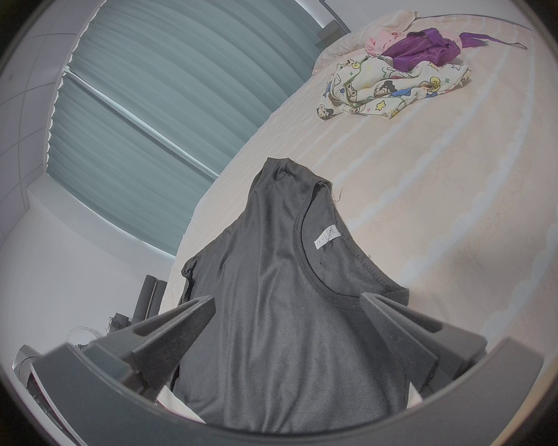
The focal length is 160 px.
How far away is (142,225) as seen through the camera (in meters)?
1.804

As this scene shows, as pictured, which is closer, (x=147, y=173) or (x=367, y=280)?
(x=367, y=280)

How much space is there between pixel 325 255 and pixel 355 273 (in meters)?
0.041

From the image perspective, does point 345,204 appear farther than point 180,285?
No

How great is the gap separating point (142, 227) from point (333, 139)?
100.13 inches

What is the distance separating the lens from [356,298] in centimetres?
12.3

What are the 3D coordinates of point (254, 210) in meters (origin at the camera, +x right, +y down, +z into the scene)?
(-0.055, -0.028, 0.354)

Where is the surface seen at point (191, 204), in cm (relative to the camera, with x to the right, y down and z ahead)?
(-105.4, -21.4, 177.1)

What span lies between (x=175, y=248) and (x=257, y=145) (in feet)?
7.203

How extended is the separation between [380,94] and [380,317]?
334 mm

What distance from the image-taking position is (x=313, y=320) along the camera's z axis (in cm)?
14.2

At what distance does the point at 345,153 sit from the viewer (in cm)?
23.3

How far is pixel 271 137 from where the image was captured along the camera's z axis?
635 mm

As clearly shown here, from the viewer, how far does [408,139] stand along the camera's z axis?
153 millimetres

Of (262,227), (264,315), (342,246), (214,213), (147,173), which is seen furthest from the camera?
(147,173)

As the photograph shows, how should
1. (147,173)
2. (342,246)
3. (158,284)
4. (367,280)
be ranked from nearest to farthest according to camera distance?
(367,280), (342,246), (147,173), (158,284)

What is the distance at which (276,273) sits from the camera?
212mm

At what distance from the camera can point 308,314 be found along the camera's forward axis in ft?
0.489

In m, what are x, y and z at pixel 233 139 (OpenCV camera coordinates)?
(-0.444, -0.802, 1.393)

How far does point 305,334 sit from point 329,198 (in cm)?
16.6

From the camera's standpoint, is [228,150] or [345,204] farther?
[228,150]

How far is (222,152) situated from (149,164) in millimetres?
832

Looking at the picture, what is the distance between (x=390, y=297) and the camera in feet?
0.339
